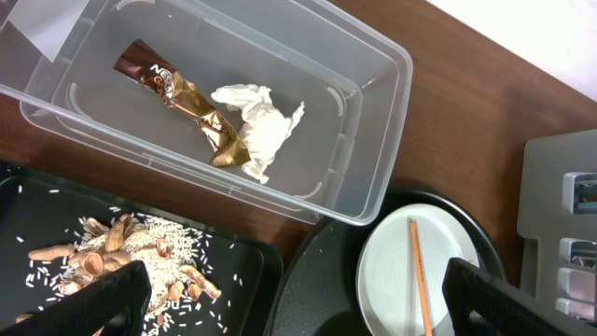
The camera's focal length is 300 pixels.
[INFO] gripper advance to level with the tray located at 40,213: 5.9 inches
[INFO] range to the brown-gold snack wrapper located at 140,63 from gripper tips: 10.4 inches
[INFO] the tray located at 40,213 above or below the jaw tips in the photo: Above
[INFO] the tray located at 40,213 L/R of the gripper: Left
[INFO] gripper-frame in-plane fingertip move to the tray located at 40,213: Left by 9.0 inches, down by 3.2 inches
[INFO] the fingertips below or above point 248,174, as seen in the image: Below
